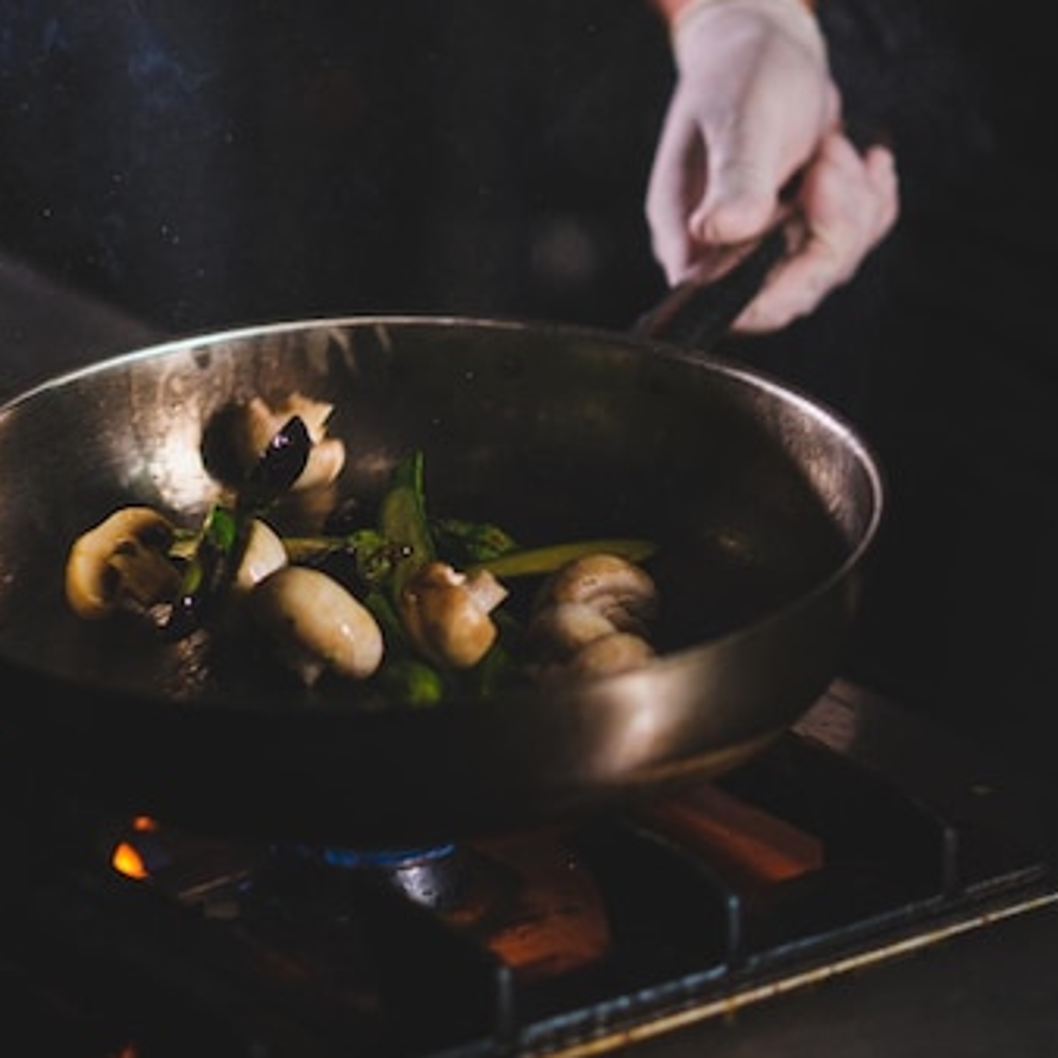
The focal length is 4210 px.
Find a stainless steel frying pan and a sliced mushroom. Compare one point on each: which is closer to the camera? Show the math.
Stainless steel frying pan: pixel (483, 458), depth ~ 129.6 cm
Sliced mushroom: pixel (317, 624), depth ~ 115.4 cm
Compare the depths: 115.4 < 129.6
Answer: sliced mushroom
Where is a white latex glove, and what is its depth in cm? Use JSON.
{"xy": [762, 148], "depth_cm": 149.7}
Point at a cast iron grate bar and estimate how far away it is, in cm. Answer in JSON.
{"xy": [430, 975], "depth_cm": 107.1}
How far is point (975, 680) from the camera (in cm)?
194.9
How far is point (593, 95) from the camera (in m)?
1.525
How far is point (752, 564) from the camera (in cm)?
124.2
